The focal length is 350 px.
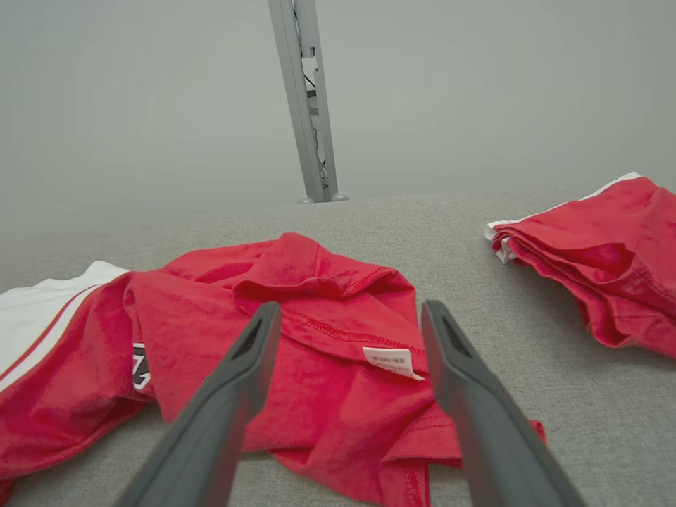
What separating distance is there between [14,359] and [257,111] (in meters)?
0.57

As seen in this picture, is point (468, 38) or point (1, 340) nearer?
point (1, 340)

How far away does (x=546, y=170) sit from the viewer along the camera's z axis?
69.9cm

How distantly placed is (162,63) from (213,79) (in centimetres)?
8.8

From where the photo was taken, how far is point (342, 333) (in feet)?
0.67

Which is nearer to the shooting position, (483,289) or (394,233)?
(483,289)

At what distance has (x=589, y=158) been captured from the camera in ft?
2.23

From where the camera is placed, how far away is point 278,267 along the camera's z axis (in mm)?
227

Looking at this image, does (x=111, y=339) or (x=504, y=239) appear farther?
(x=504, y=239)

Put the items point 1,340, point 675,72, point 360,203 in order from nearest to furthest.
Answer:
point 1,340, point 360,203, point 675,72

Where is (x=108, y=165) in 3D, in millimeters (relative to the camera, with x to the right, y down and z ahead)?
(-464, -178, 721)

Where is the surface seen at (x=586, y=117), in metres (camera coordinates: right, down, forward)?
(0.458, -0.250, 0.638)

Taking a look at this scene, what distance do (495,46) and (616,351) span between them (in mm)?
562

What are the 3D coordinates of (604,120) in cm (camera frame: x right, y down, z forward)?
(49.3, -24.6, 63.7)

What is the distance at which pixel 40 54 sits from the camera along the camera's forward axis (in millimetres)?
614

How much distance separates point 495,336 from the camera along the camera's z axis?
22.5cm

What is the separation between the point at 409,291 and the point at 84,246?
0.38 meters

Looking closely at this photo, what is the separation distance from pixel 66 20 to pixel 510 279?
0.77 metres

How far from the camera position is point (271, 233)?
37.7 centimetres

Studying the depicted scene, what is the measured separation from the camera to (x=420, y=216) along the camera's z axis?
38.0cm

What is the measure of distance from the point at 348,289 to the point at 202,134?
1.882 feet

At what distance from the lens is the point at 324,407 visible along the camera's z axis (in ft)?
0.58

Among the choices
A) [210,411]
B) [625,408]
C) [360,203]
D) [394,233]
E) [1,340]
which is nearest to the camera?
[210,411]
